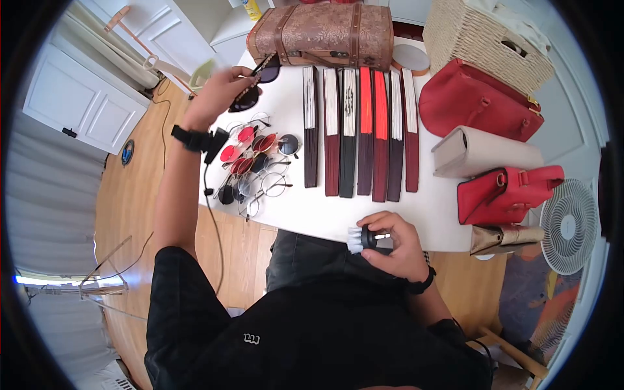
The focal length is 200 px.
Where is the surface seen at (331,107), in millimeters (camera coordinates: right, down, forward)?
(48, -193, 423)

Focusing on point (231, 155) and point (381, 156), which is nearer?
point (381, 156)

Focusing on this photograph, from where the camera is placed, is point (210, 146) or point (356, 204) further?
point (356, 204)

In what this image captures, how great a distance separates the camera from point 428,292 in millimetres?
311

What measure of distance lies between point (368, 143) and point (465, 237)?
0.305m

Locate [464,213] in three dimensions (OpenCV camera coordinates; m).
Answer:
(0.318, 0.043, 0.318)

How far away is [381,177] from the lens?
15.00 inches

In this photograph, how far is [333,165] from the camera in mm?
407

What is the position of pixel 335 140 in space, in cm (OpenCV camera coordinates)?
(5.4, -11.1, 41.2)

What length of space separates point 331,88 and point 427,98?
22.7 cm

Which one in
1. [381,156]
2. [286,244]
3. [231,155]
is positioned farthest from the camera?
[286,244]

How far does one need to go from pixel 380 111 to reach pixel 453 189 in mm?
238

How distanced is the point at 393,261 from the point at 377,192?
0.462 feet

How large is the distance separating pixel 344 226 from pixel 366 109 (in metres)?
0.259

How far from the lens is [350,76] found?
0.423 metres

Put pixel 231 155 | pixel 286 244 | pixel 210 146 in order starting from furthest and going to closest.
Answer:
pixel 286 244
pixel 231 155
pixel 210 146

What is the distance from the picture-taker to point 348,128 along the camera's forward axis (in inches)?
16.11

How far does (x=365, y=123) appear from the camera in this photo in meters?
0.403

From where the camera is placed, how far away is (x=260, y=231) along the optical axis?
3.899ft

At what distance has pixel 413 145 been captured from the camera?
37.9 cm

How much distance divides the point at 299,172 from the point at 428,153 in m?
0.292

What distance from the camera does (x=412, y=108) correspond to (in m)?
0.387
